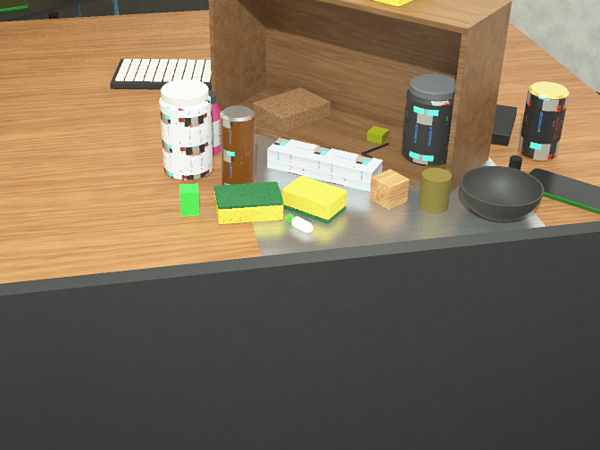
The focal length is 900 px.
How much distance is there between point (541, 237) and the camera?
3.071 ft

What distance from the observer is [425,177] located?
1379mm

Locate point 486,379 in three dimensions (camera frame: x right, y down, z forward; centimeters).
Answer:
(21.1, 17.6, 102.8)

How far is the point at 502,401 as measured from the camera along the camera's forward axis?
1053 millimetres

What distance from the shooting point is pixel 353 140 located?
5.203 feet

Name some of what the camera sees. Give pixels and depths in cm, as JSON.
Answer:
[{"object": "block", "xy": [378, 135], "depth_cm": 157.1}, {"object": "plug", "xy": [299, 223], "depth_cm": 134.2}, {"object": "can", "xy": [543, 120], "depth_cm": 150.9}]

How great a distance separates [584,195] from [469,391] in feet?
1.756

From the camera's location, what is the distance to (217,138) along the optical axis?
1539mm

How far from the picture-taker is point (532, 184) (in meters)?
1.407

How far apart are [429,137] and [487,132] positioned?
10.7cm

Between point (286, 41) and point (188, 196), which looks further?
point (286, 41)

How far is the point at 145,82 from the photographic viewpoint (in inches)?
69.91

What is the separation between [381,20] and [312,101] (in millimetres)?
197

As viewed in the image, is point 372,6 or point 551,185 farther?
point 551,185

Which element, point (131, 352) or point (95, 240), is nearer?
point (131, 352)

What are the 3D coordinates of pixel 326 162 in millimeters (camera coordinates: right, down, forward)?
(42, -101, 1455)

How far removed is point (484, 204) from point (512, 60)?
0.713m

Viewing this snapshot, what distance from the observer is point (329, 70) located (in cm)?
166.3
